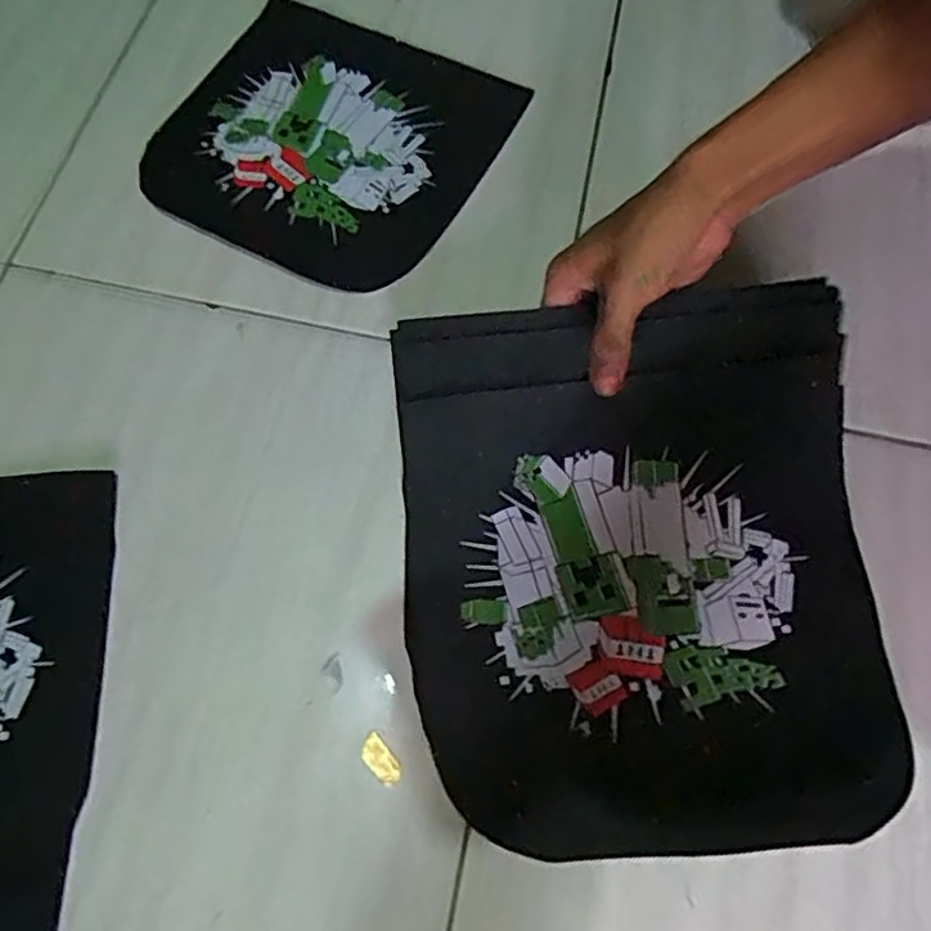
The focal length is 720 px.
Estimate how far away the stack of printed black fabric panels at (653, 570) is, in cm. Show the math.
Edges: (695, 286), (695, 858)
Actual size ≈ 31.0 cm
Size in pixels = 858 − 286 = 572 px
Depth = focal length × actual size ÷ size in pixels = 720 × 31.0 ÷ 572 = 39.0 cm
